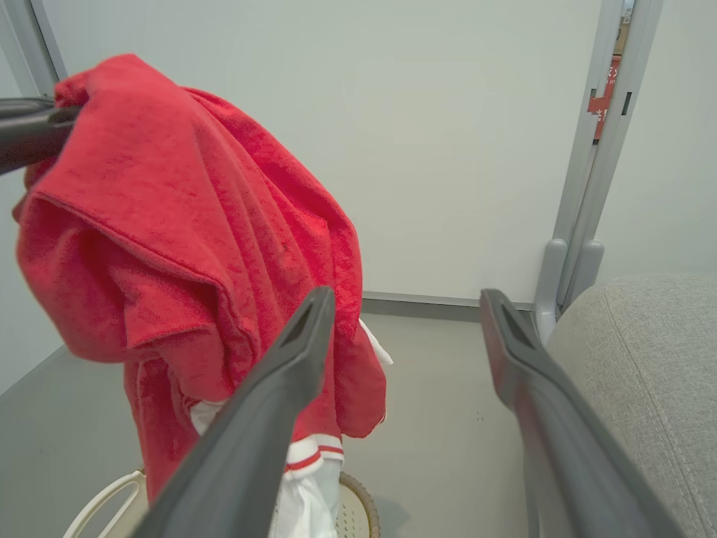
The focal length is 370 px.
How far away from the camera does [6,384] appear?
650 millimetres

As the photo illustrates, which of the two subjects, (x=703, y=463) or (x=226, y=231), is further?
(x=703, y=463)

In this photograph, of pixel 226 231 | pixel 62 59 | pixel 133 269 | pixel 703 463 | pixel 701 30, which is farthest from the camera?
pixel 62 59

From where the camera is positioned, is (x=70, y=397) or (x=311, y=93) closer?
(x=311, y=93)

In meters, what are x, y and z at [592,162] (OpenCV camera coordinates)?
(0.407, -0.186, 0.600)

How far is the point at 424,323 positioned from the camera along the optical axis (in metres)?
0.842

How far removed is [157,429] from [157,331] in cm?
8.6

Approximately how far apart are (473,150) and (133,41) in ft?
2.102

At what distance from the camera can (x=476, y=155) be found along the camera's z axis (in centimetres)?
63.6

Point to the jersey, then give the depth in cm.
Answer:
(177, 225), 14.4 cm

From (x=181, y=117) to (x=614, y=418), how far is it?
352 mm

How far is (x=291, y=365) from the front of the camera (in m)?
0.083

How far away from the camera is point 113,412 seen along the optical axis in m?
0.718

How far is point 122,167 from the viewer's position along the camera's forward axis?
135 millimetres

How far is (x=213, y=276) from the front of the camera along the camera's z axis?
0.149 metres

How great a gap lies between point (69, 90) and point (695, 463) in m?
0.393

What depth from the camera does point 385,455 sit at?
0.585 meters

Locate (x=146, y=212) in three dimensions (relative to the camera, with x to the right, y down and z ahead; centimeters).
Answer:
(-7.5, -2.0, 13.7)
